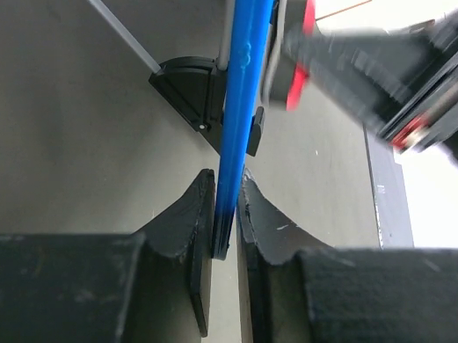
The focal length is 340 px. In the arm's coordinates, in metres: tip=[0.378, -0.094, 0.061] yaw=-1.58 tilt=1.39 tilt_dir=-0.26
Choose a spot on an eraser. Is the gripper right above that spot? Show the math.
Eraser: at (296, 83)
Going straight down, the gripper lands at: (147, 191)
Offset right in the image ≈ 0.074 m
Offset up in the image ≈ 0.080 m
Image right, in the arm's axes = (cos(yaw), sin(yaw)) = (cos(-1.58), sin(-1.58)) = (-0.009, -1.000)
Image up, in the arm's axes = (-sin(yaw), cos(yaw)) = (1.000, -0.009)
Move = offset right · image right + offset up · image up = 0.074 · (-0.009, -1.000) + 0.080 · (1.000, -0.009) = (0.079, -0.075) m
Target = tip + move = (0.378, -0.094) + (0.079, -0.075) = (0.457, -0.169) m
Length of the move = √(0.079² + (-0.075)²) = 0.109 m
Lined up (within 0.02 m)? 0.109 ≥ 0.02, so no
